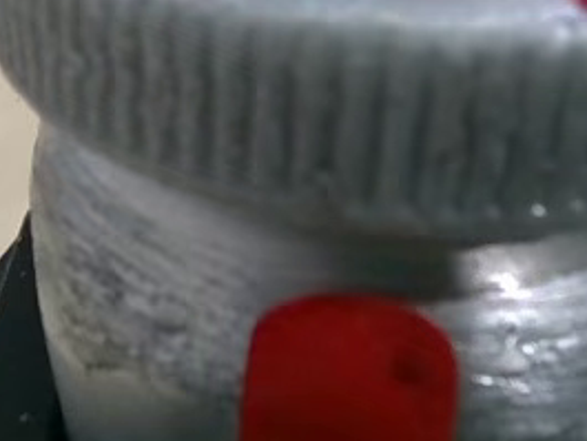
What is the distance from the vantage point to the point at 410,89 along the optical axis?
0.167ft

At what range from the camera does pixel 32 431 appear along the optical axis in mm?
61

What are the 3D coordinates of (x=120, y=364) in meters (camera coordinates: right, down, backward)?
(-0.011, 0.009, -0.058)

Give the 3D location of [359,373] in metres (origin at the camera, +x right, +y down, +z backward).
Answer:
(0.004, 0.010, -0.059)

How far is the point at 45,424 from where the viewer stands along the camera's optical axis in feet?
0.202

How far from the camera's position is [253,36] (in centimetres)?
5.1

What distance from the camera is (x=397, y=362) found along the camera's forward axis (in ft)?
0.194

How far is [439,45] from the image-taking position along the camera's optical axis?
0.050 meters

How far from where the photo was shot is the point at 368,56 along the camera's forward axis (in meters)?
0.050

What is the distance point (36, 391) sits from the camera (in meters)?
0.064

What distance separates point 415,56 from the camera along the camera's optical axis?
1.96 inches

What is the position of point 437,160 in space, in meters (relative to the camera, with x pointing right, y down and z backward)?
(0.009, -0.004, -0.053)
